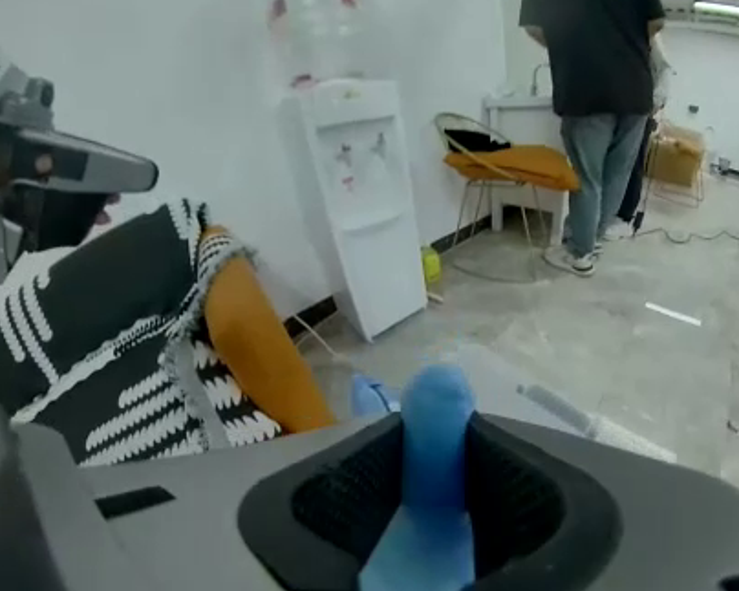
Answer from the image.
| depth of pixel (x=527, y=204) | 141.2 cm |
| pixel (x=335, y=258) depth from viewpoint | 93.1 cm |
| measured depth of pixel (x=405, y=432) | 10.2 cm |
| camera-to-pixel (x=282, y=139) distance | 87.7 cm |
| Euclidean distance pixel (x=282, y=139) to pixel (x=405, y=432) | 101.7 cm |
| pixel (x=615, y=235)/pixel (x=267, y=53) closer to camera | pixel (x=267, y=53) |
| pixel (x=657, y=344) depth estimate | 68.2 cm |
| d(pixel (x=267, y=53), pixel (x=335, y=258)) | 73.4 cm |
